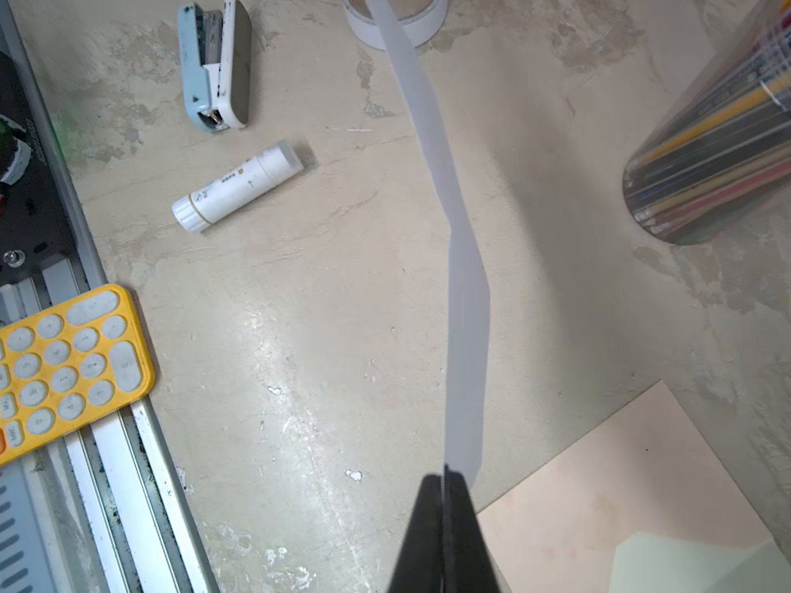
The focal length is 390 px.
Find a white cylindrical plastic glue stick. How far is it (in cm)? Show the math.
Position in the image: (255, 176)
Endpoints: (179, 221), (295, 155)
Apparent size = sqrt((295 - 179)^2 + (221 - 155)^2) = 133 px
Real size ≈ 9.6 cm
Depth = focal length * real size / apparent size = 390 * 9.6 / 133 = 28.2 cm
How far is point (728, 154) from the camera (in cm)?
20.7
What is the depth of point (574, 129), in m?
0.316
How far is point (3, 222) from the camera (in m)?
0.299
